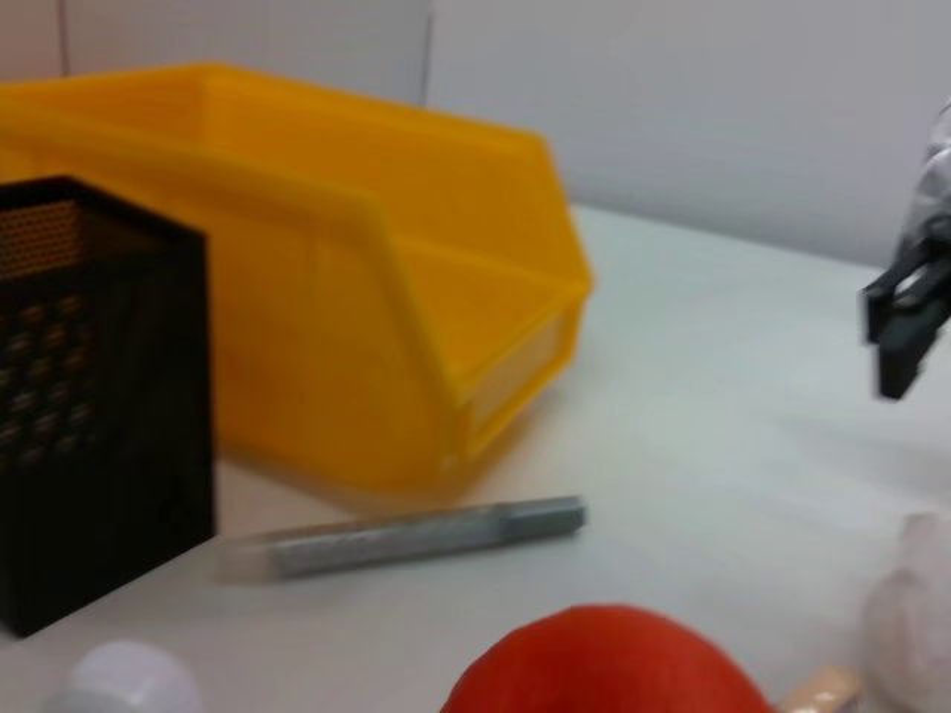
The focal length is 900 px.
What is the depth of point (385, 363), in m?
0.30
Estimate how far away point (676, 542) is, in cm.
33.7
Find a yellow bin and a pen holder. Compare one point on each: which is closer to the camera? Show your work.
Yellow bin: at (401, 278), depth: about 28.7 cm
Pen holder: at (104, 303), depth: about 24.3 cm
Depths: 24.3 < 28.7
Closer: pen holder
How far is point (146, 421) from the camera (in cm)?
26.8
